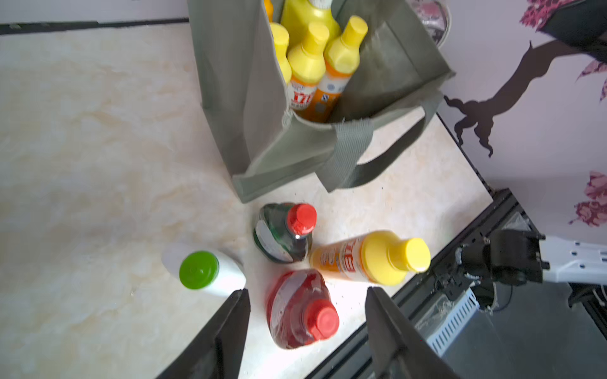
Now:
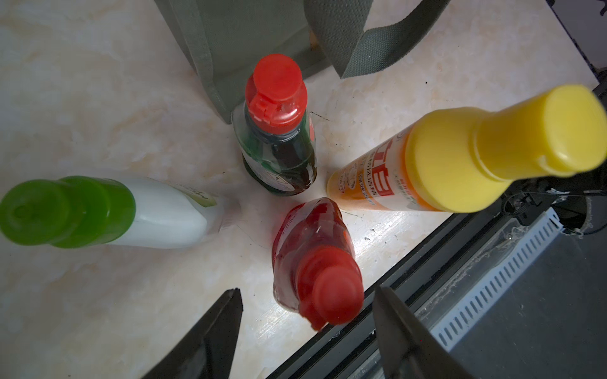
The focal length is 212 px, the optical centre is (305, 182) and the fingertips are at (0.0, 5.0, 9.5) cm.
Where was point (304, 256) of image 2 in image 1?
[308, 304]
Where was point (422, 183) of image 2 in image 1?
[368, 268]
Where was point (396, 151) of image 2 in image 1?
[357, 248]
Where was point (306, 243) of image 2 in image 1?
[308, 298]
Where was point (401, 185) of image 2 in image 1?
[359, 267]
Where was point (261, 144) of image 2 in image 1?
[283, 234]
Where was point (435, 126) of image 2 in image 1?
[374, 241]
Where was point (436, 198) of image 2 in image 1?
[374, 276]
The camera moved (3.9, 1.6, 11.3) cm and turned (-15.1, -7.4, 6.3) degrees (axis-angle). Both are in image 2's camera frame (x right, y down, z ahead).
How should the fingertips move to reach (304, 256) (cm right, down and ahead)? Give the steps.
Match in image 1: (308, 304)
Lens distortion: small
With the camera's turn undone = (308, 304) rotated by (15.1, 7.4, -6.3) degrees = (343, 237)
Disparity in x = 343 - 304 = 39 px
Pixels from centre = 343 - 305 = 38 px
Depth = (focal length * move right - pixels from centre * move ahead) / disparity = (212 * 3.9 - 38 * 11.3) / 39 = (826.8 - 429.4) / 39 = 397.4 / 39 = 10.2 cm
Right of the camera ≈ 0.0 cm
Down from the camera ≈ 3.3 cm
From the fingertips = (right, down, depth) - fingertips = (0.0, 3.3, 10.2) - (0.0, 5.0, 9.5) = (0.0, -1.7, 0.7) cm
Would the fingertips close on that exact spot? maybe
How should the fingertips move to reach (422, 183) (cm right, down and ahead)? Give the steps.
Match in image 1: (368, 268)
Lens distortion: small
With the camera's turn undone = (368, 268) rotated by (15.1, 7.4, -6.3) degrees = (400, 202)
Disparity in x = 400 - 422 = -22 px
Pixels from centre = 400 - 305 = 95 px
Depth = (focal length * move right - pixels from centre * move ahead) / disparity = (212 * 3.9 - 95 * 11.3) / (-22) = (826.8 - 1073.5) / (-22) = -246.7 / (-22) = 11.2 cm
Right of the camera = (x - centre x) * depth / focal length = (422 - 305) * 11.2 / 212 = 6.2 cm
Down from the camera = (y - centre y) * depth / focal length = (183 - 182) * 11.2 / 212 = 0.1 cm
From the fingertips = (right, down, depth) - fingertips = (6.2, 0.1, 11.2) - (0.0, 5.0, 9.5) = (6.2, -4.9, 1.7) cm
Would the fingertips close on that exact spot? no
